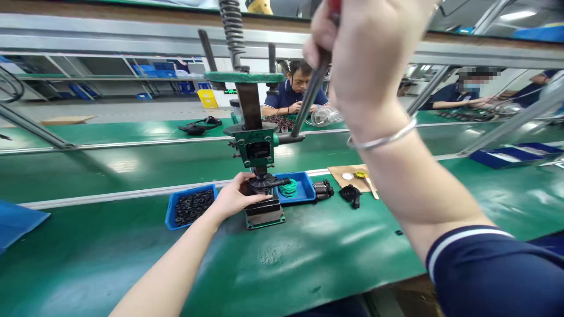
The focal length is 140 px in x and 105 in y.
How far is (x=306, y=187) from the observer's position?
19.02 inches

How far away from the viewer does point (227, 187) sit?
28.5 cm

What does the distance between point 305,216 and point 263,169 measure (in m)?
0.274

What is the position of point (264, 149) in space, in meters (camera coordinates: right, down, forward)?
(-0.032, -0.026, 0.221)

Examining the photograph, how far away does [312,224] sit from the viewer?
0.399m

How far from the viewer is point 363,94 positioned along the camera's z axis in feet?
0.344

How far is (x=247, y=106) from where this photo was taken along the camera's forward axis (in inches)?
6.38

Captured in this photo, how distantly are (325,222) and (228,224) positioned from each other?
0.923 feet

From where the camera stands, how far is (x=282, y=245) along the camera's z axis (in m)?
0.354

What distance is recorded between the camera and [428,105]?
1848 mm

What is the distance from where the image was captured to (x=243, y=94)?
15.3 cm

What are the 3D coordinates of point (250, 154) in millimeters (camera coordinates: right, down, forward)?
(-54, -15, 220)

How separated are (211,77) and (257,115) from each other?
0.062 metres

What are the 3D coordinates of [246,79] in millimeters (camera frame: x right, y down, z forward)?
(-37, -107, 136)

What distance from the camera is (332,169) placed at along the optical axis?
602mm
